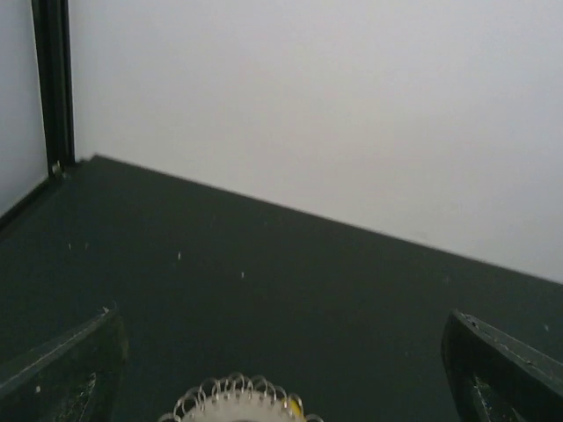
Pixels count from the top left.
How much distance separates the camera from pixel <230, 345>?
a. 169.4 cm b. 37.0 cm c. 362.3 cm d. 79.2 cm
b
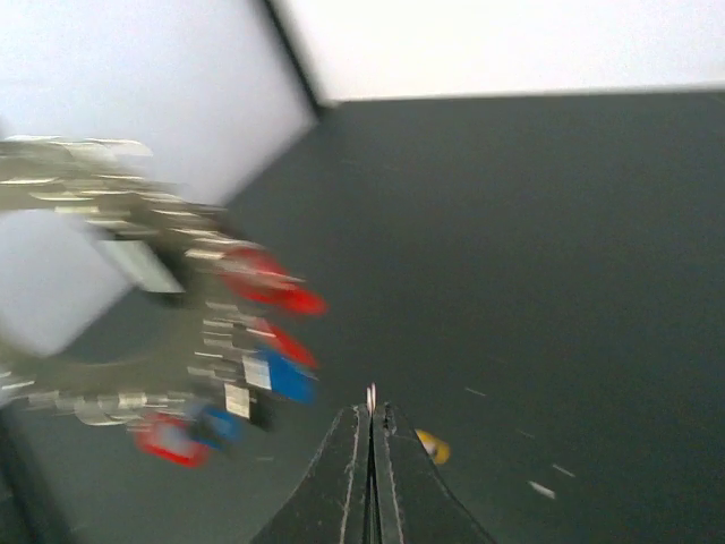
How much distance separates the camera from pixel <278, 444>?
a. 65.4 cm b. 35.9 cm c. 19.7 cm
b
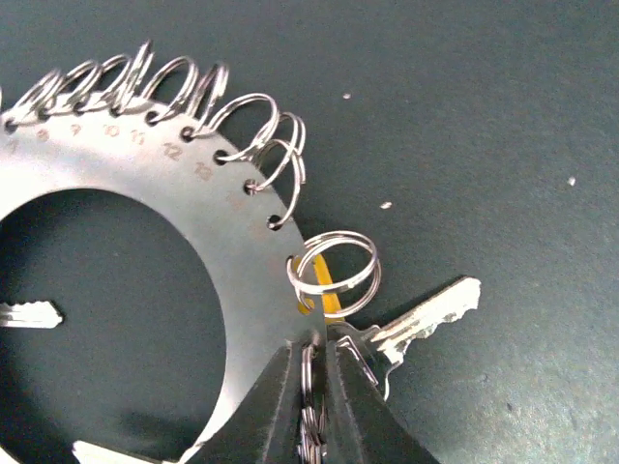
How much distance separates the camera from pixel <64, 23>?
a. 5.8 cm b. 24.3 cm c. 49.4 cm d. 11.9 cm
d
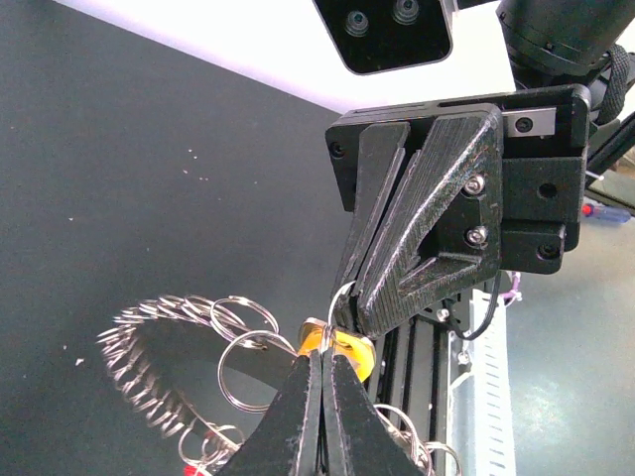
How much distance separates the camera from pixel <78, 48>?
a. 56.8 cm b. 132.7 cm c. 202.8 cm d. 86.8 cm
a
